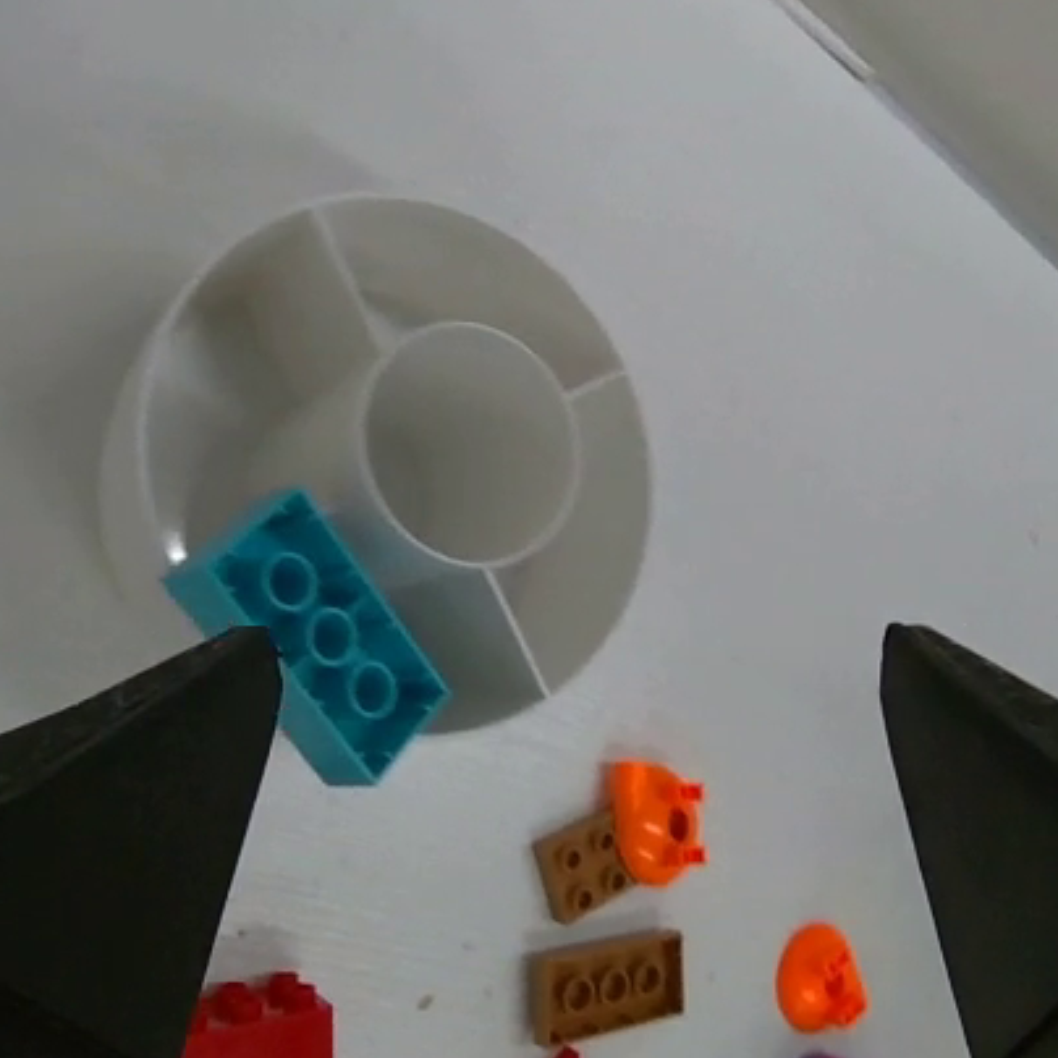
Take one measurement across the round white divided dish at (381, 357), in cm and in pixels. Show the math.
Physical span ~ 15.0 cm
Opposite edges: (139, 358), (646, 540)
Span in pixels = sqrt((646 - 139)**2 + (540 - 358)**2) = 539 px
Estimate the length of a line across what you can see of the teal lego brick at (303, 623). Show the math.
Physical span ~ 6.5 cm
Opposite edges: (228, 531), (405, 748)
Span in pixels = sqrt((405 - 228)**2 + (748 - 531)**2) = 280 px
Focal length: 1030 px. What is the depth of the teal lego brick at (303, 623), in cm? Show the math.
Distance from the camera = focal length * physical span / span in pixels = 1030 * 6.5 / 280 = 23.9 cm
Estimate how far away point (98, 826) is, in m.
0.100
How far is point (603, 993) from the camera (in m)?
0.386
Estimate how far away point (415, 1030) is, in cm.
35.0
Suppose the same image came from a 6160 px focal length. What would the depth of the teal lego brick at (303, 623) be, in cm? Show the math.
Distance from the camera = focal length * physical span / span in pixels = 6160 * 6.5 / 280 = 143.0 cm
